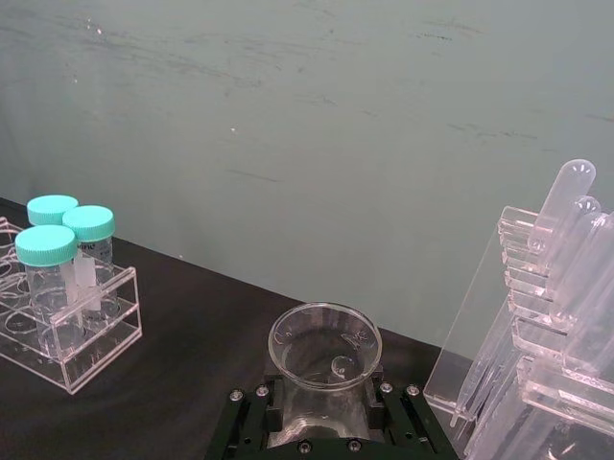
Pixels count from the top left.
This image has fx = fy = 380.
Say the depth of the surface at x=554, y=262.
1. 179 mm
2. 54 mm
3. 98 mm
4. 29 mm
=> 1.
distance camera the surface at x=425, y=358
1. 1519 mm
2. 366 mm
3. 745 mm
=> 2.
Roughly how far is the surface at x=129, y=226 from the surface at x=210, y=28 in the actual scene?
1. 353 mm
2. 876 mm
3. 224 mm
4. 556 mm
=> 4.
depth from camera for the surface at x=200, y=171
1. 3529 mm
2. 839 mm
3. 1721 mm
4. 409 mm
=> 2.
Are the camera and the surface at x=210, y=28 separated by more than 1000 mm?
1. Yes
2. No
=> 2.
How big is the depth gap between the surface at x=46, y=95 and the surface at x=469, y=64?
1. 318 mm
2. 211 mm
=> 1.
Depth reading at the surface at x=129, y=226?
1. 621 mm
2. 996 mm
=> 2.
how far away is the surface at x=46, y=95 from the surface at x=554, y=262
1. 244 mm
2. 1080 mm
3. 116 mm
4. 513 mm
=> 2.
